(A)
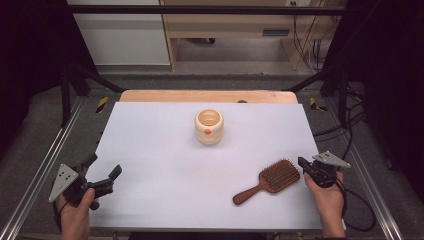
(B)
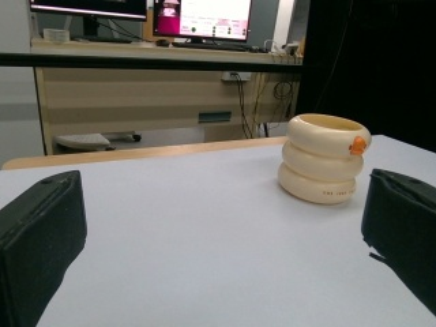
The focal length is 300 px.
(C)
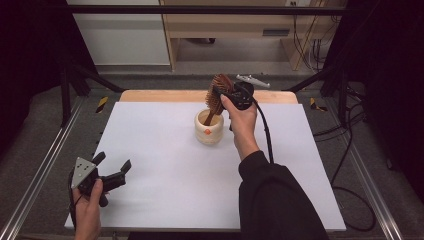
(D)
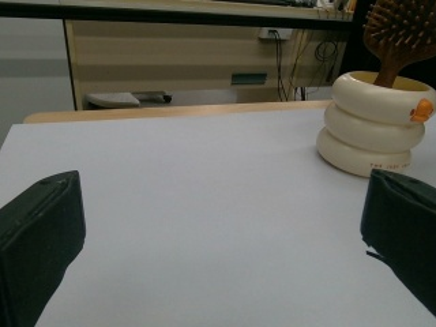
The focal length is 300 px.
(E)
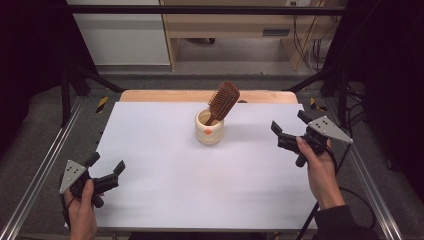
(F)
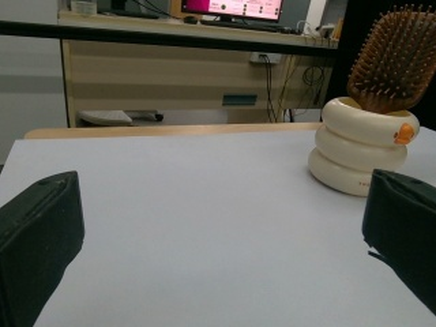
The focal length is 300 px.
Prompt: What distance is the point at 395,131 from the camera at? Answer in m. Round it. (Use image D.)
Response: Approx. 0.3 meters

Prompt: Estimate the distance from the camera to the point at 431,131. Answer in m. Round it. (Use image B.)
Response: Approx. 1.1 meters

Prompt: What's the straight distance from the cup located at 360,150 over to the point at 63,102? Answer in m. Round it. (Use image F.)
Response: Approx. 1.3 meters

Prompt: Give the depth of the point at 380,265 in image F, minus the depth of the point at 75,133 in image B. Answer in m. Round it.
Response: -1.1 meters

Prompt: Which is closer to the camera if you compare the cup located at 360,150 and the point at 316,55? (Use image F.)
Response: The cup located at 360,150

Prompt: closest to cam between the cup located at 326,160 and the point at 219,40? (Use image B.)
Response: The cup located at 326,160

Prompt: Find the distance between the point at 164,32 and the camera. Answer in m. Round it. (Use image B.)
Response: Approx. 1.7 meters

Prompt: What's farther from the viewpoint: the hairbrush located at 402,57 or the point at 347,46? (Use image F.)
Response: The point at 347,46

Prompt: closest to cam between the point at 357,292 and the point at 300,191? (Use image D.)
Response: The point at 357,292

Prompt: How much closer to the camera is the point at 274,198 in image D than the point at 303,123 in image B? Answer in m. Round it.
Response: 0.1 meters

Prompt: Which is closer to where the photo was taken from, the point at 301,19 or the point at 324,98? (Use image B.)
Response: The point at 324,98

